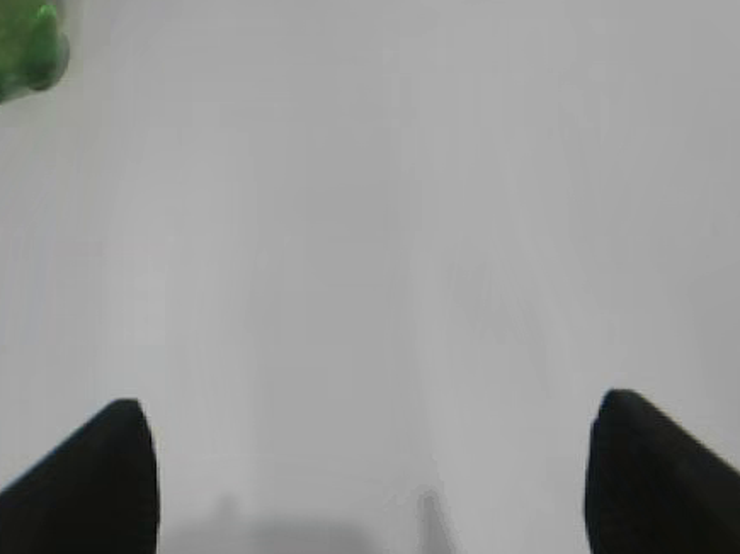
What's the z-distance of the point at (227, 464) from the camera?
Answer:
10.7 inches.
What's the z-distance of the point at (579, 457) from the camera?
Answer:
10.7 inches.
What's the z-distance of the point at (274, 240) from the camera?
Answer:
13.0 inches.
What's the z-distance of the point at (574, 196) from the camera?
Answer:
13.5 inches.
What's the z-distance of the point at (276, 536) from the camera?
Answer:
10.1 inches.
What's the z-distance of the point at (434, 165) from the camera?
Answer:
13.9 inches.
